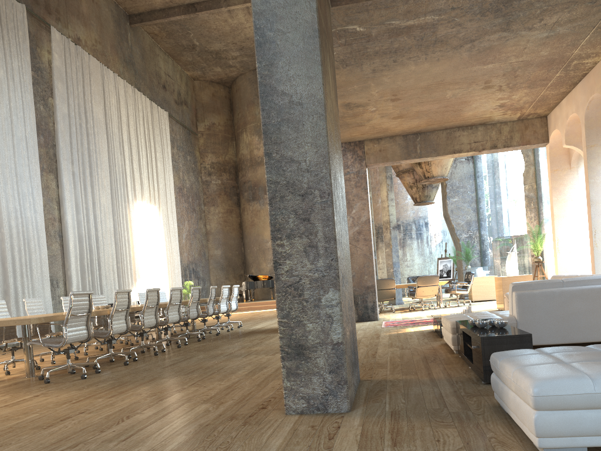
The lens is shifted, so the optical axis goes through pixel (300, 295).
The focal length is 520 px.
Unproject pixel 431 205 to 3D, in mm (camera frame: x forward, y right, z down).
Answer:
(24180, 6122, -4219)

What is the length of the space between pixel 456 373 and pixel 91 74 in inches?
633

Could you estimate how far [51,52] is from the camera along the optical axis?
14.4m

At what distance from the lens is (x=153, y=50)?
21.3 metres

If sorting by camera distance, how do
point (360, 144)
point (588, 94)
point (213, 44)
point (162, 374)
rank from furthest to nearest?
1. point (213, 44)
2. point (360, 144)
3. point (588, 94)
4. point (162, 374)

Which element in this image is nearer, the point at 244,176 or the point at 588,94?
the point at 588,94

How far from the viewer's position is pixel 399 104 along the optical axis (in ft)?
29.2

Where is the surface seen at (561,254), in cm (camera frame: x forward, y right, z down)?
(1039, 527, -82)

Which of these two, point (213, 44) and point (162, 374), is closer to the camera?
point (162, 374)

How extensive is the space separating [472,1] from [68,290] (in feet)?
40.9

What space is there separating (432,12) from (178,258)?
1729cm

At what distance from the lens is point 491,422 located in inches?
116

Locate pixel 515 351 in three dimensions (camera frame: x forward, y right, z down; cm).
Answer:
(315, 131, 34)

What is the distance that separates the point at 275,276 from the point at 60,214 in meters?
12.9

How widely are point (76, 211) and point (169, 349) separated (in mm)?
8408

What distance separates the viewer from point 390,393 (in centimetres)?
391

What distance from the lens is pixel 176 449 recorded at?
2.93m

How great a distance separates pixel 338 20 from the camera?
5889 millimetres

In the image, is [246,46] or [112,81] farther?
[246,46]

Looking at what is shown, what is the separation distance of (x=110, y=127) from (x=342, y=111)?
10962 millimetres

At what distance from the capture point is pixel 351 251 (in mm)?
11071

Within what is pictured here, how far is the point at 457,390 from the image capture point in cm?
382

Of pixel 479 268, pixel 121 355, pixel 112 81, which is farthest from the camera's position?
pixel 479 268
